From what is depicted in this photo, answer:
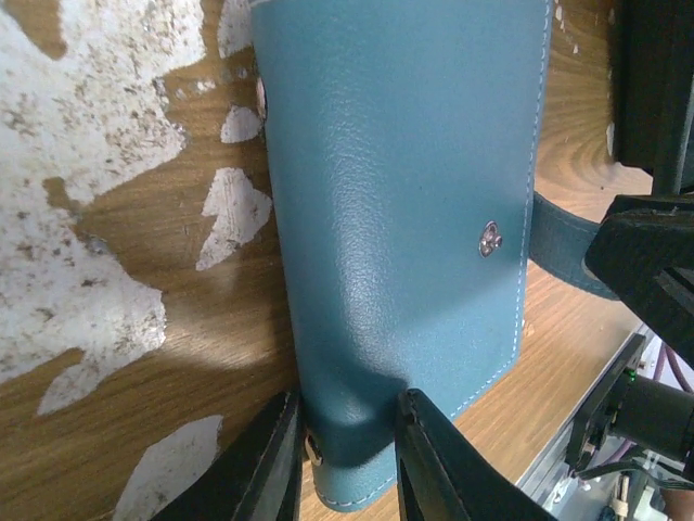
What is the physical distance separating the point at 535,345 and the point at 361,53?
199 millimetres

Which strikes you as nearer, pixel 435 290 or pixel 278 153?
pixel 278 153

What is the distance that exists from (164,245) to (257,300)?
0.02 metres

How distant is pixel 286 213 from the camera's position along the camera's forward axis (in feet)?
0.23

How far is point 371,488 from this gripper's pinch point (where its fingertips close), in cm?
1.8

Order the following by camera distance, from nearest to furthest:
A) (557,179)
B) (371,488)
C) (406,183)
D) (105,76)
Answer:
1. (105,76)
2. (406,183)
3. (371,488)
4. (557,179)

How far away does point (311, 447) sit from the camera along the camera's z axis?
0.302 ft

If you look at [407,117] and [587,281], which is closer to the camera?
[407,117]

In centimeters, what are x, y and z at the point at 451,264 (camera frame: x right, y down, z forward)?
(2.4, 0.0, 9.4)

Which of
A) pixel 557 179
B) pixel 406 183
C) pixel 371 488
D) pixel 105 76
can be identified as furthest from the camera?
pixel 557 179

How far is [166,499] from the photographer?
0.08 meters

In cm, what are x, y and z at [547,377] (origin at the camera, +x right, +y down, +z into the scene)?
(12.1, 6.7, 25.4)

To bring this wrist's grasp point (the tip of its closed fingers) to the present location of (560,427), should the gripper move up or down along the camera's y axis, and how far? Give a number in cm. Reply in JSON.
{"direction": "down", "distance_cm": 8.8}

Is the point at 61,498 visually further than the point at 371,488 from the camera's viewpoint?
No

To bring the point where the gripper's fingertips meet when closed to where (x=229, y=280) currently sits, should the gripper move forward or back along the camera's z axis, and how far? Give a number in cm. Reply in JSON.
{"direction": "back", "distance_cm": 1.7}

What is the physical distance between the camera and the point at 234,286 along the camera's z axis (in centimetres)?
8.0

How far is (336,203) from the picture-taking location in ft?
0.22

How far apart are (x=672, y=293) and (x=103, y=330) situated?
0.12m

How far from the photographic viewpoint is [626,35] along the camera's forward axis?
7.52 inches

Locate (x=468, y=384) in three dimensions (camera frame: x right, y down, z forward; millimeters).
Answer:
(34, 33, 117)

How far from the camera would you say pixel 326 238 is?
6.9 cm

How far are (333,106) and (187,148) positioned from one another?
0.02 m

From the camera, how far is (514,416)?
22.7cm

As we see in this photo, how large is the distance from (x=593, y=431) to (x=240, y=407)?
39.6 cm

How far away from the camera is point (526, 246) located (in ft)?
0.39

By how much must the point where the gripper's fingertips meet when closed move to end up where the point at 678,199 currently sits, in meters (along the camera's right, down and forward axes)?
(0.076, -0.049, 0.001)
